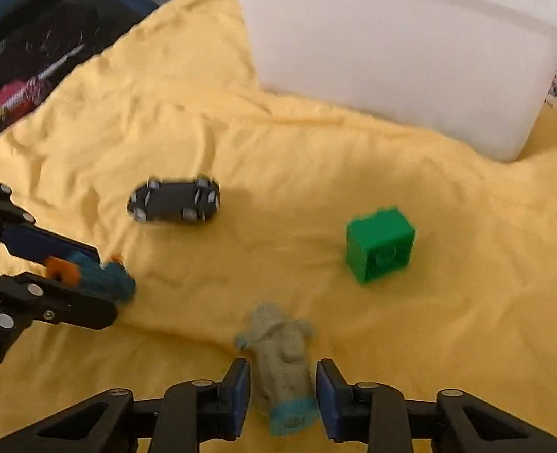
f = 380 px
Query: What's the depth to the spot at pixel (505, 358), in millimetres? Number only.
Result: 154
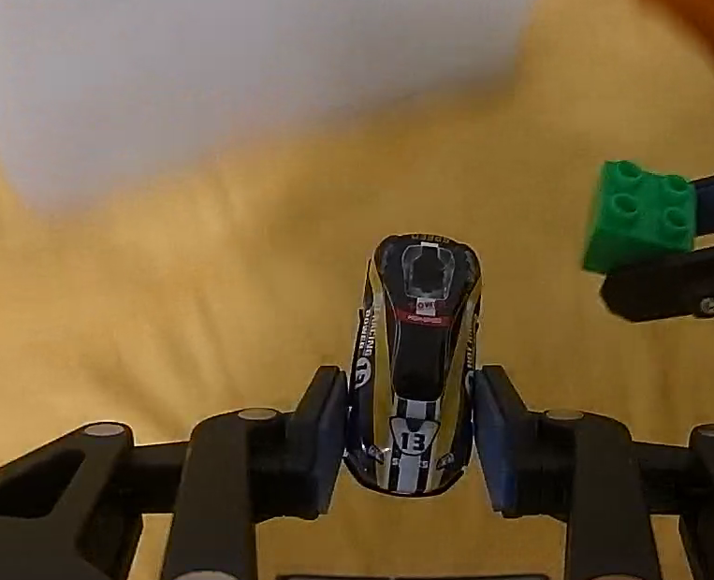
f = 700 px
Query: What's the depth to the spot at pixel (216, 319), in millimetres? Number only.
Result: 223
